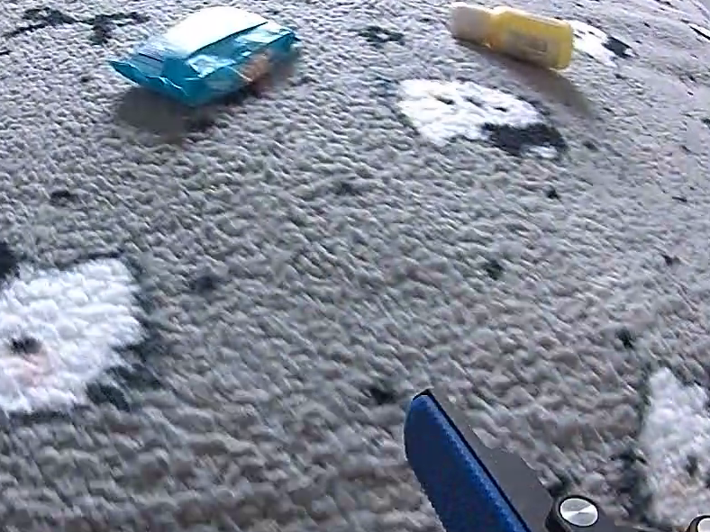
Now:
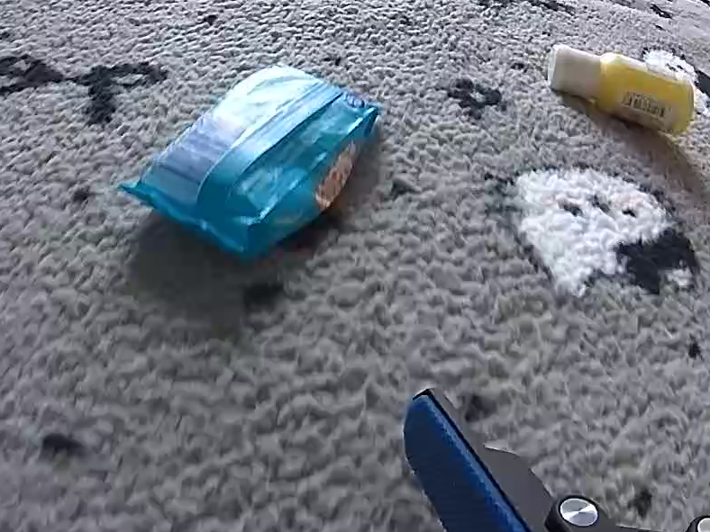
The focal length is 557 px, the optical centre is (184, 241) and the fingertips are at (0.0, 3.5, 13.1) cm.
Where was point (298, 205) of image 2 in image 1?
[227, 76]
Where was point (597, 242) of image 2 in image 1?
[465, 120]
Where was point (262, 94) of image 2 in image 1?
[210, 18]
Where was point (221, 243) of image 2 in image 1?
[174, 93]
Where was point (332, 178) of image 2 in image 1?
[254, 67]
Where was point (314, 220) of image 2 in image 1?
[240, 89]
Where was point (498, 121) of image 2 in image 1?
[396, 50]
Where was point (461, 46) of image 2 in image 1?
[378, 6]
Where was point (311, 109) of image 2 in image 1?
[242, 27]
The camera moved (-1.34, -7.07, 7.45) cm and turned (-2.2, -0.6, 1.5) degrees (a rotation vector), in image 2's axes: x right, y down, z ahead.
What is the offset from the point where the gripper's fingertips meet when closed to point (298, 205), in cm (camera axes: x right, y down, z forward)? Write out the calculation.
Match in image 1: (227, 76)
Lens distortion: small
With the camera's turn undone = (227, 76) rotated by (2.2, 0.6, -1.5) degrees = (229, 51)
Parallax in y = 51 - 205 = -154 px
Pixels from centre = 51 - 241 = -190 px
Depth = (focal length * move down - pixels from centre * move ahead) / parallax = (557 * (-7.07) - (-190) * 7.45) / (-154) = (-3937.99 - (-1415.5)) / (-154) = -2522.49 / (-154) = 16.4 cm
Right of the camera = (x - centre x) * depth / focal length = (298 - 184) * 16.4 / 557 = 3.4 cm
Down from the camera = (y - centre y) * depth / focal length = (205 - 241) * 16.4 / 557 = -1.1 cm
From the fingertips = (right, down, depth) - fingertips = (3.4, -1.1, 16.4) - (0.0, 3.5, 13.1) = (3.4, -4.6, 3.3) cm
If I closed now, would that point be between the fingertips? no
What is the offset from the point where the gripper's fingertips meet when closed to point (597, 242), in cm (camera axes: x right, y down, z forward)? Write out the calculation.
Match in image 1: (465, 120)
Lens distortion: too large to triangulate
Depth: about 15.9 cm
Right of the camera: about 14.8 cm
Down from the camera: about 0.1 cm
From the fingertips = (right, down, depth) - fingertips = (14.8, 0.1, 15.9) - (0.0, 3.5, 13.1) = (14.8, -3.4, 2.8) cm
If I closed now, would that point be between the fingertips? no
